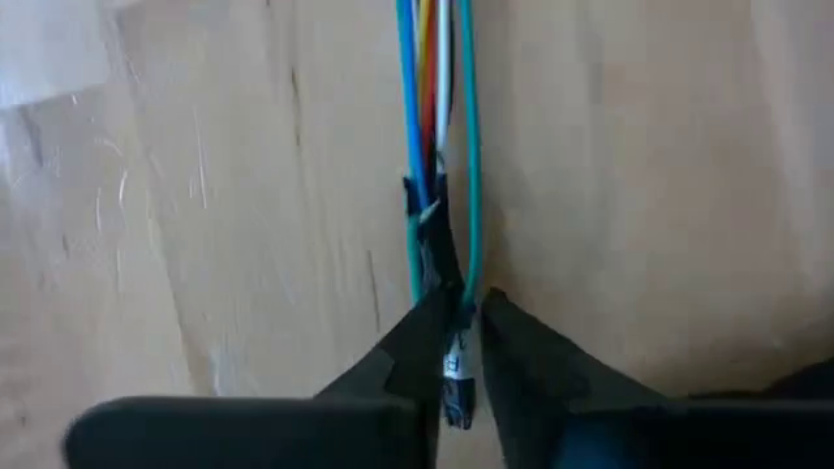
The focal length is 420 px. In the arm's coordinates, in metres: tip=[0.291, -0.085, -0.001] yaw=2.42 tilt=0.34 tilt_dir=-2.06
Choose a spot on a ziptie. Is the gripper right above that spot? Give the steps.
Ziptie: pixel (437, 248)
Spot straight below the gripper: (459, 311)
Gap right in the picture ≈ -0.005 m
Gap up in the picture ≈ 0.017 m
Picture right, in the arm's axes = (cos(yaw), sin(yaw)) = (cos(2.42), sin(2.42)) = (-0.751, 0.661)
Picture up, in the arm's axes = (-sin(yaw), cos(yaw)) = (-0.661, -0.751)
Move = gap right × picture right + gap up × picture up = -0.005 × (-0.751, 0.661) + 0.017 × (-0.661, -0.751) = (-0.007, -0.016) m
New position = tip + move = (0.291, -0.085) + (-0.007, -0.016) = (0.284, -0.101) m
Length of the move = √((-0.007)² + (-0.016)²) = 0.017 m
Lined up (within 0.02 m)? 0.017 < 0.02, so yes
